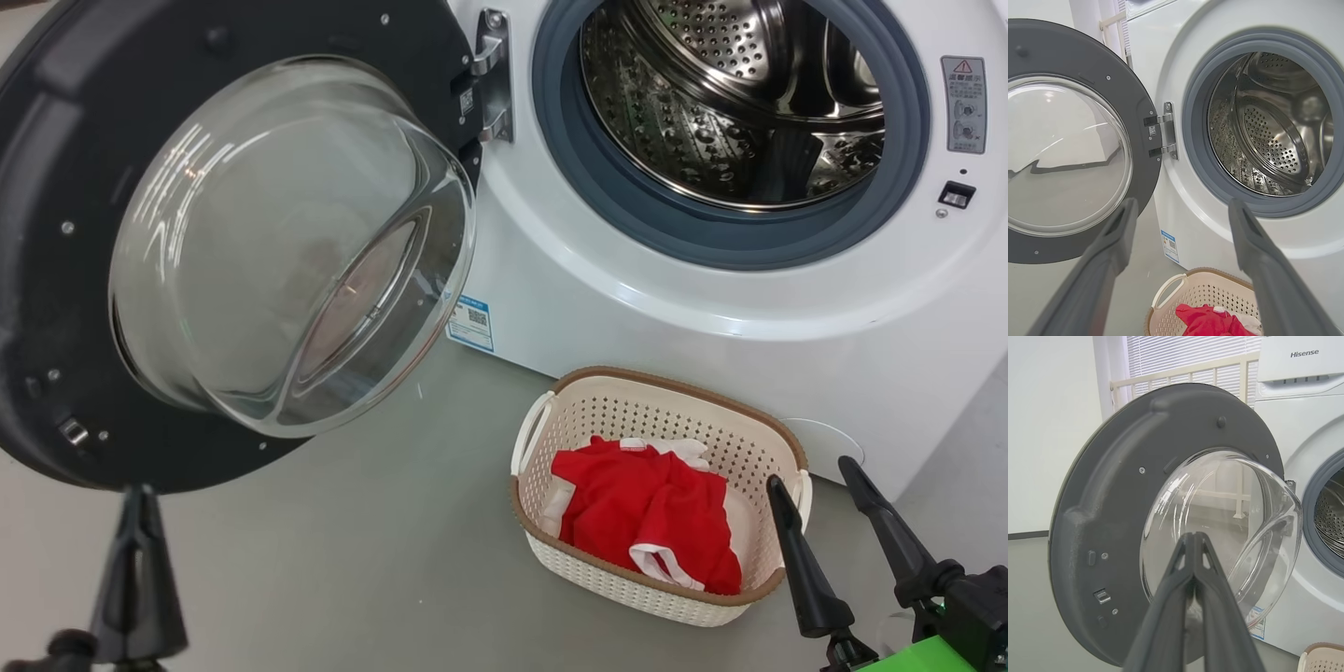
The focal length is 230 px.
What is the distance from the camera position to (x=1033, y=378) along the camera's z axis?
5.043ft

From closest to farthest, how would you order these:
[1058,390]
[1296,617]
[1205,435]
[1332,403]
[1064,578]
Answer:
[1064,578] < [1205,435] < [1332,403] < [1296,617] < [1058,390]

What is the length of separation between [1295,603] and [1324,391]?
20.35 inches

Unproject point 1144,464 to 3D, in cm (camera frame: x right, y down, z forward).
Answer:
(-3.6, -4.4, 27.2)

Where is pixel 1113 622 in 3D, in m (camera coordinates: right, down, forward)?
(-0.075, 0.147, 0.280)

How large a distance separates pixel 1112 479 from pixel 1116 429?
60 millimetres

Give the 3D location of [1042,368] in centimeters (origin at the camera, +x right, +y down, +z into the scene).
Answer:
(-84.1, -85.8, 154.2)

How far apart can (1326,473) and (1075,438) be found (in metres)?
1.667

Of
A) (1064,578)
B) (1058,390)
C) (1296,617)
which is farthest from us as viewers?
(1058,390)

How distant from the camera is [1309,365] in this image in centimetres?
43.7

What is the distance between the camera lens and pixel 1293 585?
552mm

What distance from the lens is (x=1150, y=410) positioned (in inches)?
11.13

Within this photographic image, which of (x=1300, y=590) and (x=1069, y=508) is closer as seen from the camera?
(x=1069, y=508)

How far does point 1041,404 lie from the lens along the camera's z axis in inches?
62.43

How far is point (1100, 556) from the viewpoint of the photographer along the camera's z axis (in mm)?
258

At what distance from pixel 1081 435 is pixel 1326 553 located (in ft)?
5.577

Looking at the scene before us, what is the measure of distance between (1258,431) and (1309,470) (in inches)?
7.77

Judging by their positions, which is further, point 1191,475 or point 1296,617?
point 1296,617

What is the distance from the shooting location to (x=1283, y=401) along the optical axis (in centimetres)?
47.9

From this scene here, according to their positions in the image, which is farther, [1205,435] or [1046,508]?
[1046,508]

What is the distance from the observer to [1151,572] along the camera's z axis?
11.55 inches

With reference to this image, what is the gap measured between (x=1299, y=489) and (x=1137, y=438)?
16.59 inches

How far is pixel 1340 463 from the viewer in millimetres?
447
